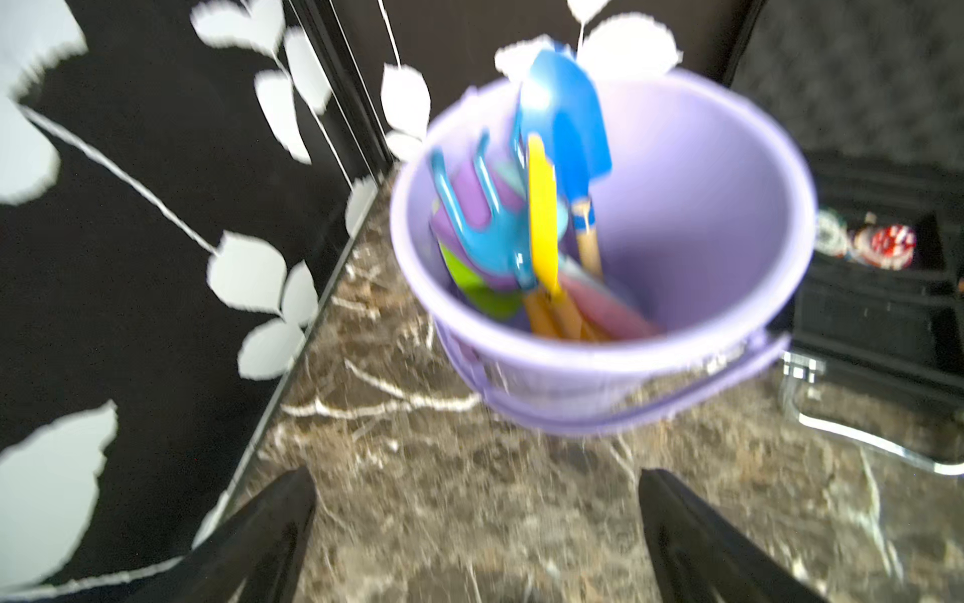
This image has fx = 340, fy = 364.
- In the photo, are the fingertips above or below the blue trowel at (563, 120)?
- below
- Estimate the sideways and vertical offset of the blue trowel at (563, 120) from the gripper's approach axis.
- right 6.4 centimetres and up 8.1 centimetres
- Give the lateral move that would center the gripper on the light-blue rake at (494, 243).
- right 1.5 centimetres
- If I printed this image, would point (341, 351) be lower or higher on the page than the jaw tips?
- higher
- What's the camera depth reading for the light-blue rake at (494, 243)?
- around 23.5 centimetres
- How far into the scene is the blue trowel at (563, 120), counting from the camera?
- around 24.1 centimetres
